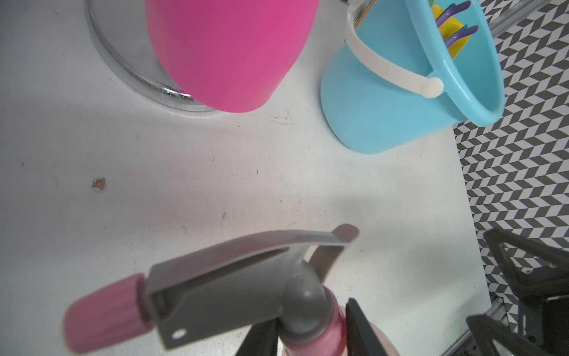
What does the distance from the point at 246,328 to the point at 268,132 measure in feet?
0.750

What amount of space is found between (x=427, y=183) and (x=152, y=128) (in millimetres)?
558

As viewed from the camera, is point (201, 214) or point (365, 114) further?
point (365, 114)

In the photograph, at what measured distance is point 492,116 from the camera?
221 mm

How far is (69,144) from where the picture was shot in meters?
0.175

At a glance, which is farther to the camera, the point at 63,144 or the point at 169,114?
the point at 169,114

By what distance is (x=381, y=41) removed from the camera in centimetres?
21.1

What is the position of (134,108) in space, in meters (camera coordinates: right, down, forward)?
(-0.166, -0.075, 0.205)

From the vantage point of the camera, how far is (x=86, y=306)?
6.2 centimetres

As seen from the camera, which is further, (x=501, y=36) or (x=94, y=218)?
(x=501, y=36)

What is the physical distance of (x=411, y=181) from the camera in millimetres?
458

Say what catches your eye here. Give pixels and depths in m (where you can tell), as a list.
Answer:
- blue bucket (385, 117): 0.253 m
- bright pink cup (230, 52)

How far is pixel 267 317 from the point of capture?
7.5cm

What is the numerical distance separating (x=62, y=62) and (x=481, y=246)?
0.916 metres

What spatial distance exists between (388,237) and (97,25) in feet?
1.557

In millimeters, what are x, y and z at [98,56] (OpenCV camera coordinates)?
(-196, -120, 197)

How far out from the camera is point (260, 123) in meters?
0.280

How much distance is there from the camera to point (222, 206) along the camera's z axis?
0.232 m
